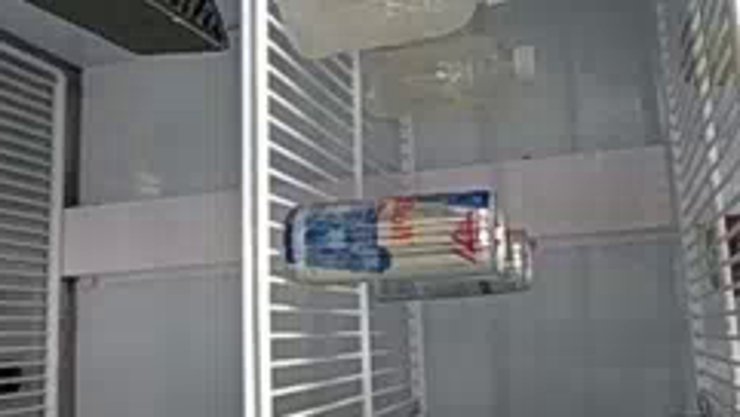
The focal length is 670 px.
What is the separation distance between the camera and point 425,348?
70.8cm

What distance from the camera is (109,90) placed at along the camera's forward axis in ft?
3.045

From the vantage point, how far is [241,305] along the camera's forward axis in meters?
0.807

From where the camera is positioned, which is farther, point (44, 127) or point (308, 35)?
point (44, 127)

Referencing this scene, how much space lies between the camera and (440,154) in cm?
74.0

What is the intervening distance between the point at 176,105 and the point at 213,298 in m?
0.251

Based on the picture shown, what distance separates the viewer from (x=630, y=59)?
677mm

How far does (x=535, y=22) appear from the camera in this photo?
717 millimetres

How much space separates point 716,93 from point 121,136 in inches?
28.53

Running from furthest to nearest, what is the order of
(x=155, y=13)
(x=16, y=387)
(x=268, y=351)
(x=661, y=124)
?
1. (x=16, y=387)
2. (x=661, y=124)
3. (x=268, y=351)
4. (x=155, y=13)

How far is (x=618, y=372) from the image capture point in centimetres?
63.8

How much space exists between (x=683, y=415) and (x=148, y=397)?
604mm

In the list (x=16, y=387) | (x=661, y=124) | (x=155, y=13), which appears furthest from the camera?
(x=16, y=387)

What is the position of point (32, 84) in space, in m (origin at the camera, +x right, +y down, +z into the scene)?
(-0.408, -0.151, 0.895)

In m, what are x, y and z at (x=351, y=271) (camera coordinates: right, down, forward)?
(-0.010, 0.039, 0.413)

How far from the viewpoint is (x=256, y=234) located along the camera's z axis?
15.80 inches

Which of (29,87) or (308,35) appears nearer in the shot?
(308,35)

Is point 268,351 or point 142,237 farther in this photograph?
point 142,237

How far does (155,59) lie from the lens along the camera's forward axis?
0.911 metres

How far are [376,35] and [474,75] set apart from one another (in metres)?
0.146

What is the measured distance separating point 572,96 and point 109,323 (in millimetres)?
615

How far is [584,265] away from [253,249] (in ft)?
1.301

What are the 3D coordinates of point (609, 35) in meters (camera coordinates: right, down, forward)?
(0.254, -0.185, 0.687)
